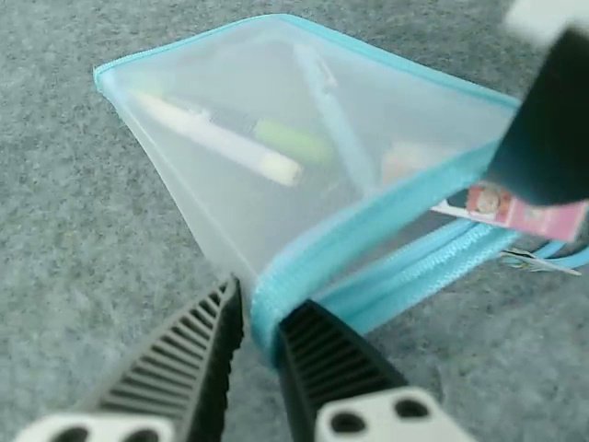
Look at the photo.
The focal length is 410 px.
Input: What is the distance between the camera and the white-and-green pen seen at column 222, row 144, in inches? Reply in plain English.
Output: Maybe 8.1 inches.
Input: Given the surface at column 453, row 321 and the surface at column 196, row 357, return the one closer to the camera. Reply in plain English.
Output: I'd say the surface at column 196, row 357.
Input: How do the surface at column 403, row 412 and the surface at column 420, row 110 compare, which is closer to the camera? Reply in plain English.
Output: Pretty sure it's the surface at column 403, row 412.
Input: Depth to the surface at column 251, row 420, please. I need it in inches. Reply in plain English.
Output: About 6.5 inches from the camera.
